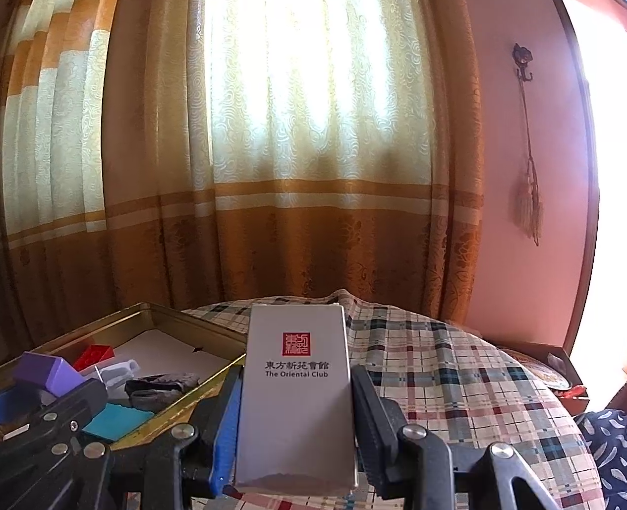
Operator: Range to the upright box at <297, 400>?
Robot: about 3.8 inches
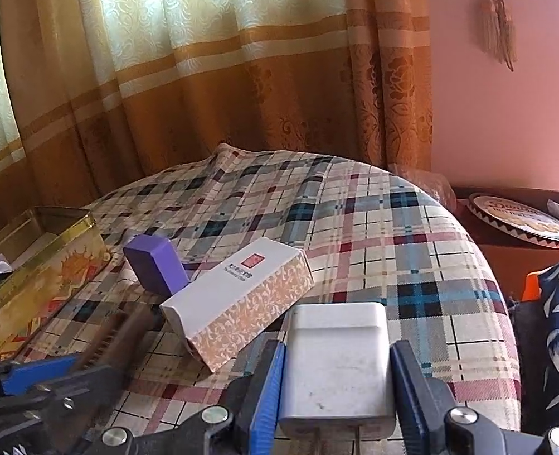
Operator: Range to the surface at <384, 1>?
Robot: about 18.6 inches
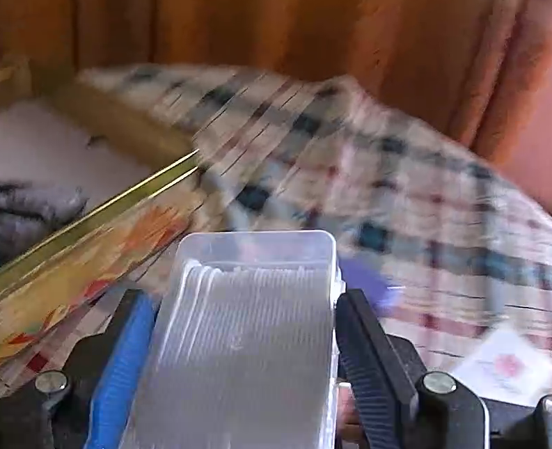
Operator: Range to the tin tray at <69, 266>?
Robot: about 6.5 inches
